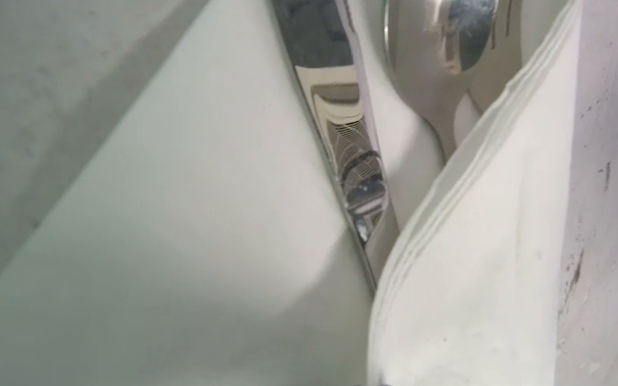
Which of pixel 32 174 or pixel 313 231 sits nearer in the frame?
pixel 32 174

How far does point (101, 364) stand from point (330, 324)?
0.047 metres

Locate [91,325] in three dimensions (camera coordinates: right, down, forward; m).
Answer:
(-0.037, 0.021, 0.080)

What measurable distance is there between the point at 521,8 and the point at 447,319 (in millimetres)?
76

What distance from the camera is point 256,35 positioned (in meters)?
0.081

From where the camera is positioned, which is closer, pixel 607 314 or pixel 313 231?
pixel 313 231

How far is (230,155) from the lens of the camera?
0.272ft

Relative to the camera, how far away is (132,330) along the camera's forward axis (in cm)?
8.2

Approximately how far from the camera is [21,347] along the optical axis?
7.6cm

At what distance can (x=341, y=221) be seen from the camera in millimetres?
97

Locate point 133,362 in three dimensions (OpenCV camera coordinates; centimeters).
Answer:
(-3.1, 2.9, 8.4)

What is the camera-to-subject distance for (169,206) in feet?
0.264

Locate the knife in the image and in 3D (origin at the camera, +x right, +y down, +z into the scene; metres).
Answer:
(306,8), at (0.000, -0.034, 0.080)

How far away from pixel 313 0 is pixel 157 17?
0.092 ft

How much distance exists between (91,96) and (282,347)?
0.061 m

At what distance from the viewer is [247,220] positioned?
8.7 cm

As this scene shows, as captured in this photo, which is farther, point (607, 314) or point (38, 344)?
point (607, 314)

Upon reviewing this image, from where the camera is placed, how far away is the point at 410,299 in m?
0.098
